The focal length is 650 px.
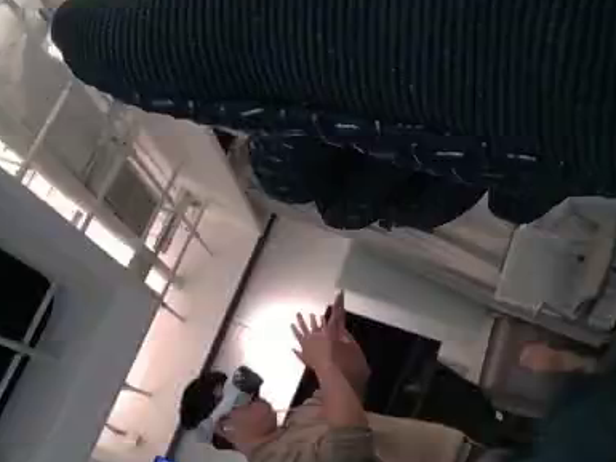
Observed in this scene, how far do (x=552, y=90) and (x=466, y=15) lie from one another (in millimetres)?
17

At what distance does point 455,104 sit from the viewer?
0.332 ft

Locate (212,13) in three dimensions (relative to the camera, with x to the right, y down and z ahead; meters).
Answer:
(-0.016, -0.036, 0.111)

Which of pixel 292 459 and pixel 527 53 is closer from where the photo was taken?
pixel 527 53

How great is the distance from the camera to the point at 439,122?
10.3 centimetres

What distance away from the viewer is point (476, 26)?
3.76 inches

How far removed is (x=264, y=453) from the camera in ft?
4.397

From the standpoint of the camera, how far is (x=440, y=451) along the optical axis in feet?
4.261

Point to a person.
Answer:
(324, 458)

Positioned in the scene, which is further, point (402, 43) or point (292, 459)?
point (292, 459)

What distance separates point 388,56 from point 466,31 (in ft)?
0.042

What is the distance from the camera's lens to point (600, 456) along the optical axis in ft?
0.693

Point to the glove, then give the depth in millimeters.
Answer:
(514, 50), 94 millimeters

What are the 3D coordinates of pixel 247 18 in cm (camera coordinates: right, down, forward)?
(-1.0, -3.5, 11.0)

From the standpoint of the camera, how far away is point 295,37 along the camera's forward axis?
0.108 m

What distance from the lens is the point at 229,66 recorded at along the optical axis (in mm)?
112
